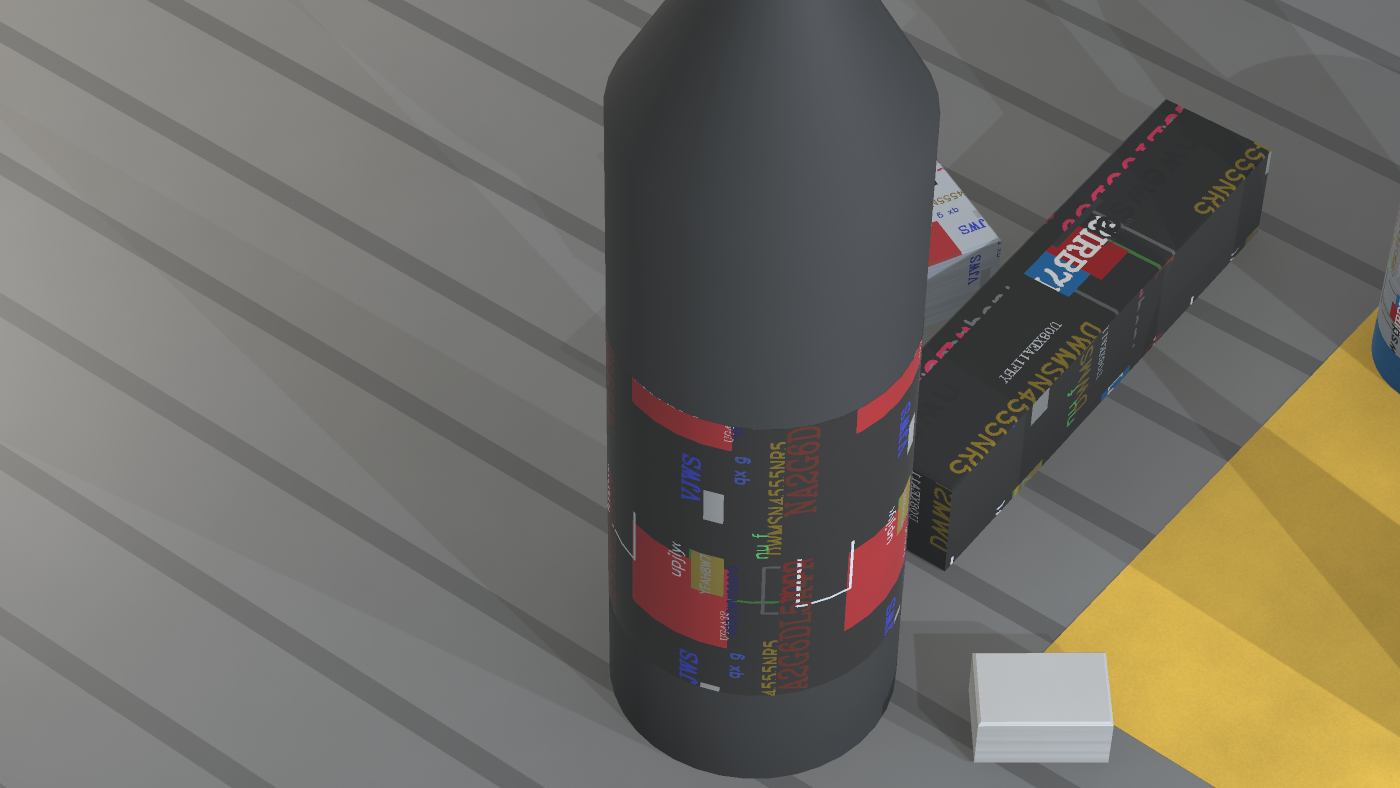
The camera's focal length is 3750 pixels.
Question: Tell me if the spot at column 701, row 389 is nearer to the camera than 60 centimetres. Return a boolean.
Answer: False

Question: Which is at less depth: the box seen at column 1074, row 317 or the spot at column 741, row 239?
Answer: The spot at column 741, row 239.

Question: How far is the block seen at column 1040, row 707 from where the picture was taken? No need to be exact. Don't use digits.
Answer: One hundred eleven centimetres.

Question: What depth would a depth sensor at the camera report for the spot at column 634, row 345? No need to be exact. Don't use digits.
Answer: One hundred one centimetres.

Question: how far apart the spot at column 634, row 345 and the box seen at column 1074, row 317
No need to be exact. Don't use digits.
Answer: Twenty-three centimetres.

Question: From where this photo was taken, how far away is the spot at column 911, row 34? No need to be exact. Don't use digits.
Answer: One hundred thirty-five centimetres.

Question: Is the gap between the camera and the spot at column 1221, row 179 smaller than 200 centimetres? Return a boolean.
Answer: True

